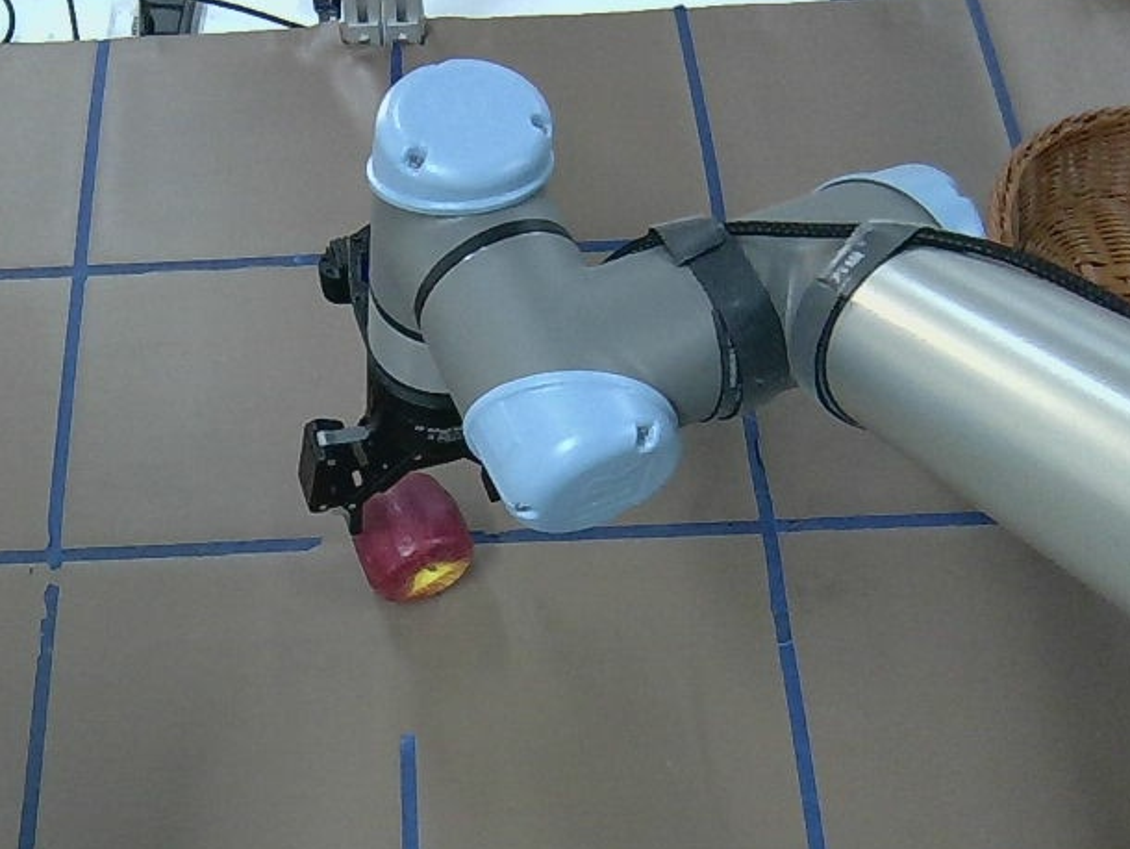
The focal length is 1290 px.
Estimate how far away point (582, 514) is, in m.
0.53
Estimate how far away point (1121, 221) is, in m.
0.94
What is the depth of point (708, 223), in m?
0.50
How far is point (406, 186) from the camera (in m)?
0.53
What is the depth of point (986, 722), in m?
0.81
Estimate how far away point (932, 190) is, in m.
0.51
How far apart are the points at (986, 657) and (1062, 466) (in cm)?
49.2
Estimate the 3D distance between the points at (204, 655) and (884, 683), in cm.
44.1
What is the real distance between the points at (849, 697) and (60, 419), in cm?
57.6
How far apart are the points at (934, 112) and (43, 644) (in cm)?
78.3
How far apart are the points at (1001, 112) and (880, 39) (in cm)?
11.4
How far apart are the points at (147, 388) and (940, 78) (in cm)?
67.4
